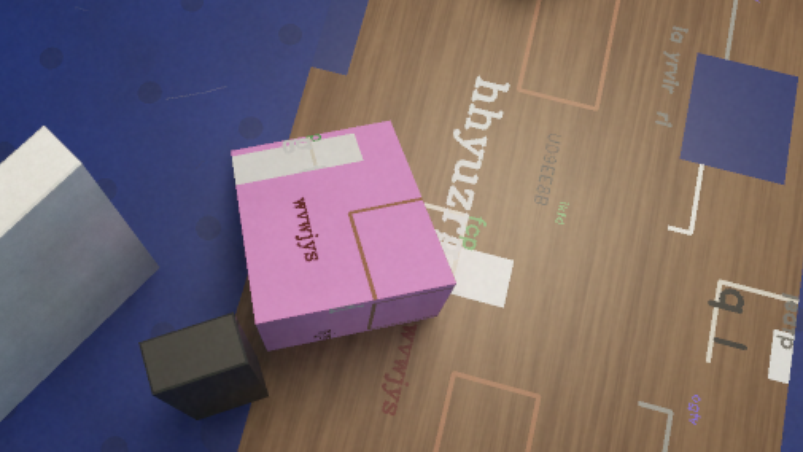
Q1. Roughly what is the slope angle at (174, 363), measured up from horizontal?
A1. 0 degrees.

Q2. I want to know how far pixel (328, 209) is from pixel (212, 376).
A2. 5in.

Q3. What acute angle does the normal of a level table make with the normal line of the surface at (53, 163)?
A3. 0 degrees.

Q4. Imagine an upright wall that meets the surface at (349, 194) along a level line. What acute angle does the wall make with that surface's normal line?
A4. 37 degrees.

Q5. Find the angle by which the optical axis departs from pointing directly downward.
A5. 16 degrees.

